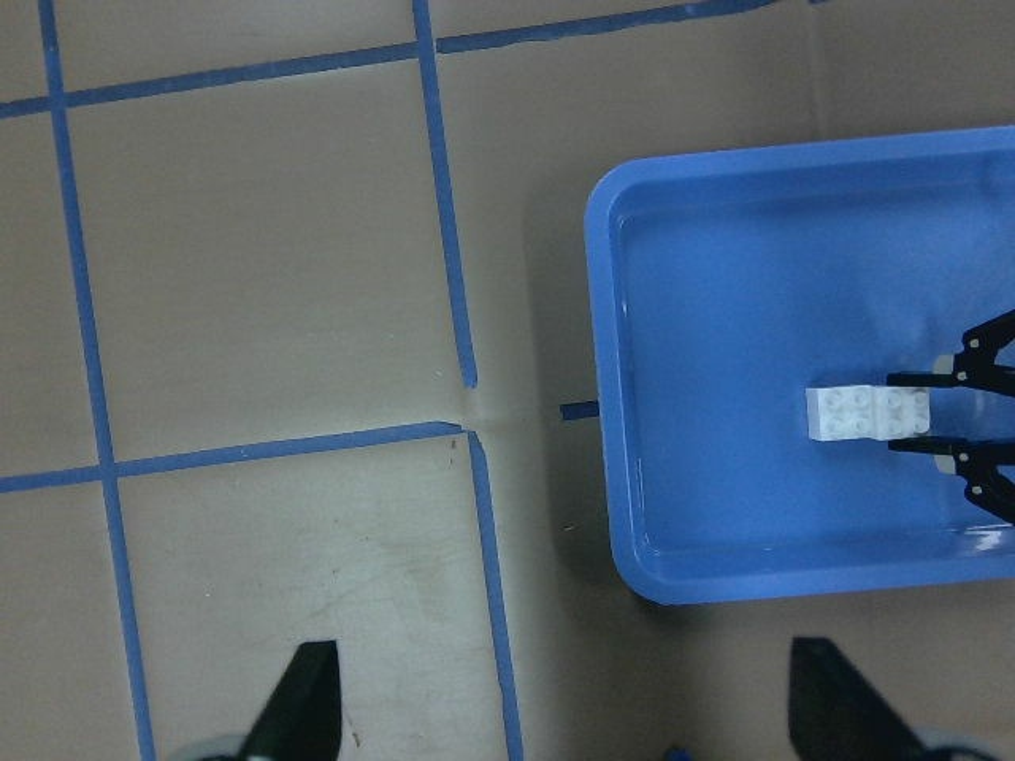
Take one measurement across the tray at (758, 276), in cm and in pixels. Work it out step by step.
Actual span ≈ 26.4 cm
Opposite edges: (796, 144), (833, 590)
Span in the image = √((833 - 796)² + (590 - 144)²) = 448 px
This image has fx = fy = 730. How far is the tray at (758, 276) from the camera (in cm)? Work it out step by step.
Depth = focal length × actual span / span in the image = 730 × 26.4 / 448 = 43.0 cm
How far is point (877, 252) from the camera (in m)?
0.459
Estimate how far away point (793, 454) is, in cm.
46.4
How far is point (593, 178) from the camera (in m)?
0.462
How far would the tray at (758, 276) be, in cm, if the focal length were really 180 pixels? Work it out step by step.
Depth = focal length × actual span / span in the image = 180 × 26.4 / 448 = 10.6 cm
